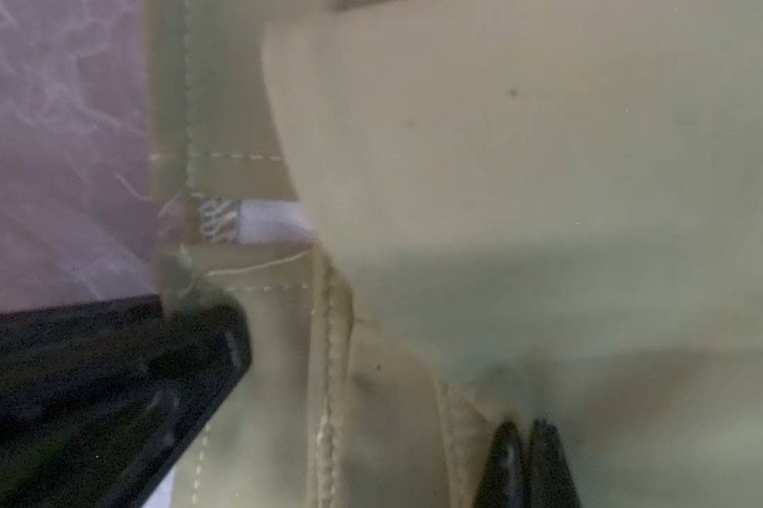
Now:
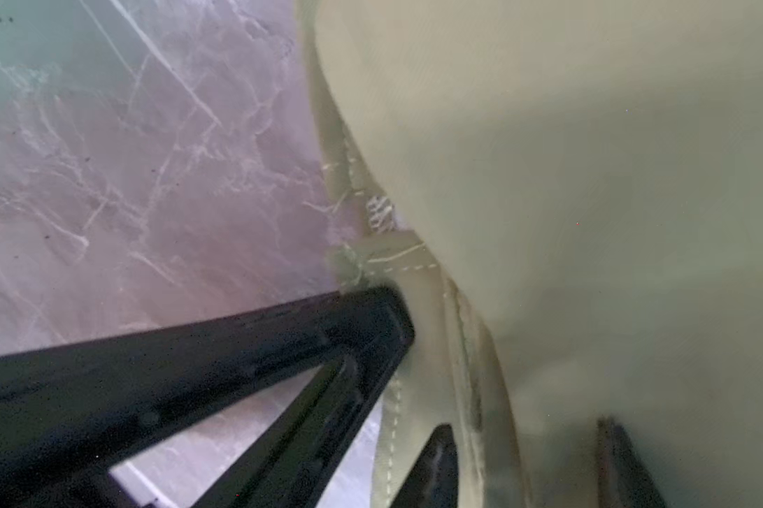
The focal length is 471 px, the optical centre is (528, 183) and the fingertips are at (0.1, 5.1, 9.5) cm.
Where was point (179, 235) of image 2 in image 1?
out of view
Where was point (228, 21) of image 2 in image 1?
out of view
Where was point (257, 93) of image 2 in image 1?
[91, 3]
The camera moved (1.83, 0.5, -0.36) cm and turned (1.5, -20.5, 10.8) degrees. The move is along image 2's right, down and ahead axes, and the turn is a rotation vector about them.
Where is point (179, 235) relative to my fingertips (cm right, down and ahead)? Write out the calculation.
Match in image 1: out of view, so can't triangulate
Depth ≈ 14.1 cm
Right of the camera = (x - centre x) · depth / focal length = (179 - 528) · 14.1 / 471 = -10.4 cm
Down from the camera = (y - centre y) · depth / focal length = (235 - 183) · 14.1 / 471 = 1.6 cm
Offset = (right, down, depth) - fingertips = (-10.4, 1.6, 14.1) - (0.1, 5.1, 9.5) = (-10.5, -3.5, 4.6) cm
Would closing now pinch that exact spot? no
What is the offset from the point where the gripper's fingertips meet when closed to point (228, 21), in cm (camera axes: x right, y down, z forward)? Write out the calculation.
Match in image 1: out of view, so can't triangulate
Depth ≈ 12.9 cm
Right of the camera ≈ -8.2 cm
Down from the camera ≈ -4.1 cm
Offset = (right, down, depth) - fingertips = (-8.2, -4.1, 12.9) - (0.1, 5.1, 9.5) = (-8.3, -9.2, 3.4) cm
Would closing now pinch that exact spot? no
